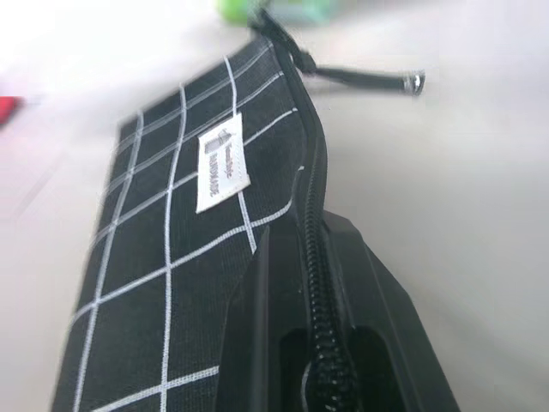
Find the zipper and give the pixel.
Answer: column 320, row 282
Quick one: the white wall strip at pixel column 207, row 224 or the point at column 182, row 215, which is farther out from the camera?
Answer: Not in the image
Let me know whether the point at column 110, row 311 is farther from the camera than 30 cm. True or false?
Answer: False
